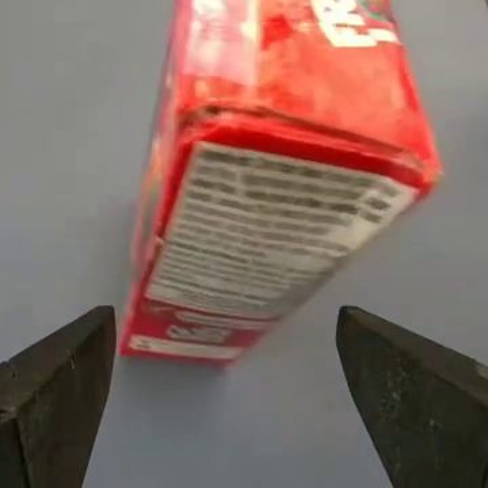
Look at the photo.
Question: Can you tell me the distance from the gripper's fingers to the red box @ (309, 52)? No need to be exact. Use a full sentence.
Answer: The gap from the gripper tips to the red box @ (309, 52) is around 7 centimeters.

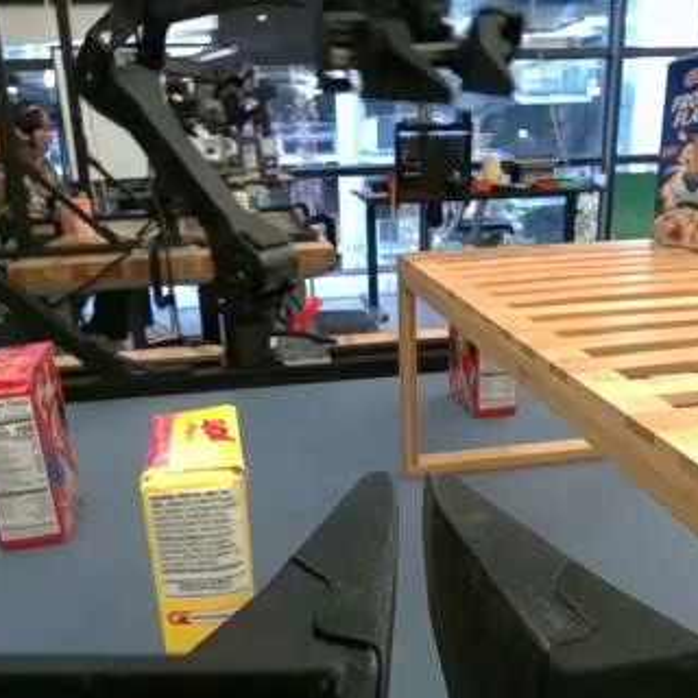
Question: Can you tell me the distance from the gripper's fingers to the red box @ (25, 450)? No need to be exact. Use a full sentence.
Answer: The gap from the gripper tips to the red box @ (25, 450) is around 40 centimeters.

